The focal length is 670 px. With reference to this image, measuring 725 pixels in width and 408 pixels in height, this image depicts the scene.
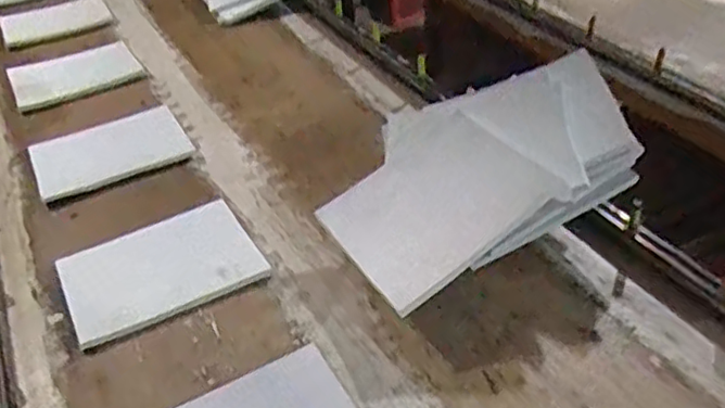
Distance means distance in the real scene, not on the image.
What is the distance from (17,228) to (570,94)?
2.756 feet

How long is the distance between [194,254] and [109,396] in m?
0.234

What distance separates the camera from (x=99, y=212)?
1060 millimetres

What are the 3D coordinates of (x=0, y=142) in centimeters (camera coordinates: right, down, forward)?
(-66.8, -11.3, 122.9)

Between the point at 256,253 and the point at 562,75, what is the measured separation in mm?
508

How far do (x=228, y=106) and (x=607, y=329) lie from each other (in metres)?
0.804

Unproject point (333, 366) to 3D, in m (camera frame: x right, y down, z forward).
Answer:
(-0.035, 0.198, 0.815)

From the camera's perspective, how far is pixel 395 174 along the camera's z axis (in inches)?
37.23

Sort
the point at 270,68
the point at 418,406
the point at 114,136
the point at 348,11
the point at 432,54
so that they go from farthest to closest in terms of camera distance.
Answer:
the point at 348,11, the point at 432,54, the point at 270,68, the point at 114,136, the point at 418,406

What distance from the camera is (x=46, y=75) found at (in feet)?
4.536

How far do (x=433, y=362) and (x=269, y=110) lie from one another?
24.84 inches

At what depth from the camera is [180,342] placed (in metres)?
0.858

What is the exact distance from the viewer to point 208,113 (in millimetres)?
1274

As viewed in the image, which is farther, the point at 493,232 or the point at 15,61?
the point at 15,61

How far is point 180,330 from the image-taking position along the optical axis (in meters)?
0.873

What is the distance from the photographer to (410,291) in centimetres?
81.0

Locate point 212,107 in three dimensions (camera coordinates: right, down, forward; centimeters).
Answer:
(-29.2, -18.7, 129.4)

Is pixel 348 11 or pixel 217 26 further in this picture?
pixel 348 11

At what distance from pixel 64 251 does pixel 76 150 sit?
0.272 meters

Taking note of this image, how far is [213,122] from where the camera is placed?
4.114ft

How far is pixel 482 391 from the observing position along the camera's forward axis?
78.6 cm

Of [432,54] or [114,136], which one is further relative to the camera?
[432,54]

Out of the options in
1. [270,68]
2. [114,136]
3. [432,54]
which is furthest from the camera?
[432,54]
